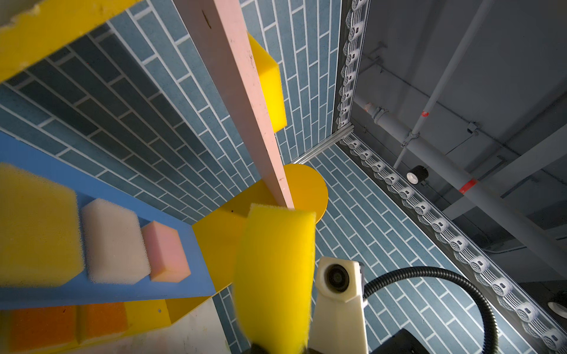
In this image, the depth of the spot at pixel (375, 324) is roughly 27.5 in.
The depth at the spot at pixel (159, 132) is 21.5 in.
A string stretched from the spot at pixel (159, 132) to the spot at pixel (358, 338) would measure 24.0 in.
From the spot at pixel (67, 85) to the spot at pixel (226, 117) it is 13.6 in.
From the spot at pixel (375, 324) to the spot at pixel (268, 68) it is 32.8 in.
Looking at the spot at pixel (350, 95) and the spot at pixel (358, 338), what sits nearer the lens is the spot at pixel (358, 338).
The spot at pixel (268, 68) lies at roughly 6.5 in from the camera.
